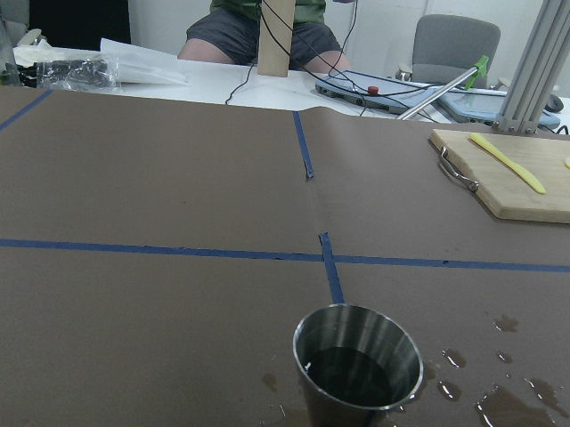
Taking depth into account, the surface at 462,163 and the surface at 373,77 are 77.6cm apart.
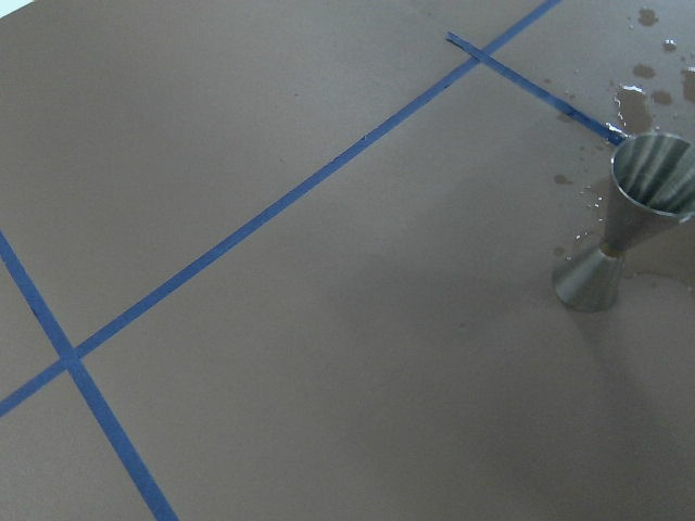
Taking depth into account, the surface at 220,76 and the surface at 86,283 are 21.7cm apart.
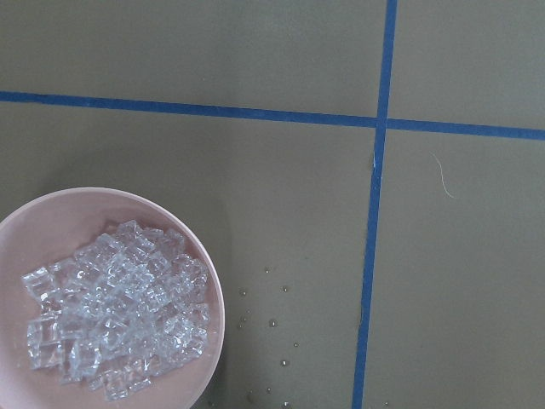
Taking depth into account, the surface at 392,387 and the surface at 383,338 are 5.1cm apart.
